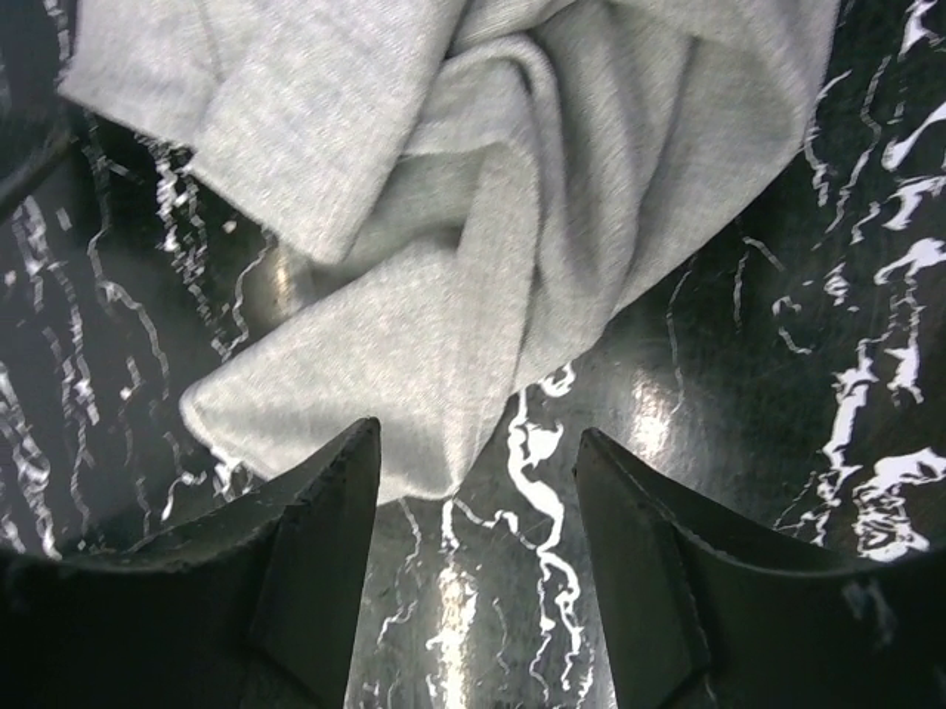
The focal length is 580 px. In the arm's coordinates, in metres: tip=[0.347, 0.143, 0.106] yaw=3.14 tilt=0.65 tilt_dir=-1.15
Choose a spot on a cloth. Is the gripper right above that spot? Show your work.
Cloth: at (510, 163)
Going straight down, the gripper lands at: (530, 364)
Offset right in the picture ≈ -0.003 m
Offset up in the picture ≈ 0.069 m
Picture right, in the arm's axes = (cos(yaw), sin(yaw)) = (cos(3.14), sin(3.14)) = (-1.000, 0.002)
Picture up, in the arm's axes = (-sin(yaw), cos(yaw)) = (-0.002, -1.000)
Move = offset right × picture right + offset up × picture up = -0.003 × (-1.000, 0.002) + 0.069 × (-0.002, -1.000) = (0.003, -0.069) m
New position = tip + move = (0.347, 0.143) + (0.003, -0.069) = (0.350, 0.074) m
Length of the move = √(0.003² + (-0.069)²) = 0.069 m
Lined up (within 0.02 m)? 0.069 ≥ 0.02, so no
